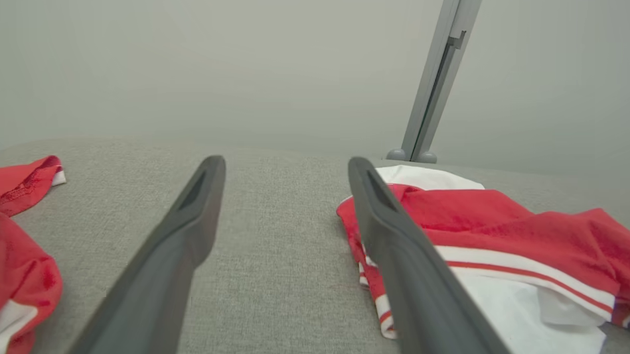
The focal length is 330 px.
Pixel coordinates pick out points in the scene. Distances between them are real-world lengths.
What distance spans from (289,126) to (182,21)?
29.7cm

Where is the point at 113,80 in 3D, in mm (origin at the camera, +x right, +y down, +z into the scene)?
(-421, -199, 628)

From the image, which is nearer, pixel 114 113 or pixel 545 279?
pixel 545 279

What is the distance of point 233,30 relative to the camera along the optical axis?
585mm

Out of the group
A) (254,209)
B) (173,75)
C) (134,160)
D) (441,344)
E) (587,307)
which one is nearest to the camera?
(441,344)

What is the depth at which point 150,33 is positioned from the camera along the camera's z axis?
0.580 m

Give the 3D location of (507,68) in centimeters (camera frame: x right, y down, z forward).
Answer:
(38.1, -21.5, 63.9)

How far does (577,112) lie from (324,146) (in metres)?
0.541

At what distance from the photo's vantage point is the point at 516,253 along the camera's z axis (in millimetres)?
230

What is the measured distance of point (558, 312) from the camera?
0.216m

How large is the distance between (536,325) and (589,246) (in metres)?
0.073

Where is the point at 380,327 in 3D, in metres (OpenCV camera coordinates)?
(0.040, 0.095, 0.216)

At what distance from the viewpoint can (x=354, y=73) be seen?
63.7cm

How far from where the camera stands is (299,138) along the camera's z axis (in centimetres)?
71.2

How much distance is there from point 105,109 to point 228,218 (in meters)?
0.568

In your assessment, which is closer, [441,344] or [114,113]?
[441,344]

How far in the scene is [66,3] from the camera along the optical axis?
0.543 metres

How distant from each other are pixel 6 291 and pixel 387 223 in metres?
0.196

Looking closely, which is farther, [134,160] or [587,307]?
[134,160]

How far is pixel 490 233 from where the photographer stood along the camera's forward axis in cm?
24.8

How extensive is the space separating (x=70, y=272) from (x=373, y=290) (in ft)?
0.680

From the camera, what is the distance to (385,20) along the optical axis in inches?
23.01

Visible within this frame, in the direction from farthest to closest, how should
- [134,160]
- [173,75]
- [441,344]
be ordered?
[173,75]
[134,160]
[441,344]
